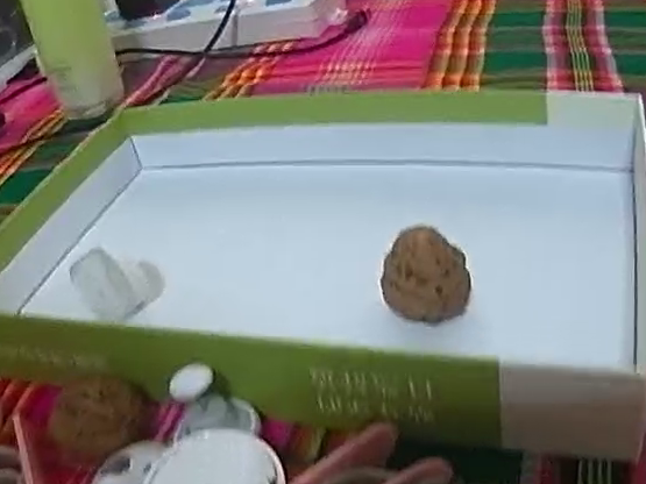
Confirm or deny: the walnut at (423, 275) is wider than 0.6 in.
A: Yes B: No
A
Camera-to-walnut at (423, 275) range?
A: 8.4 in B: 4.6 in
A
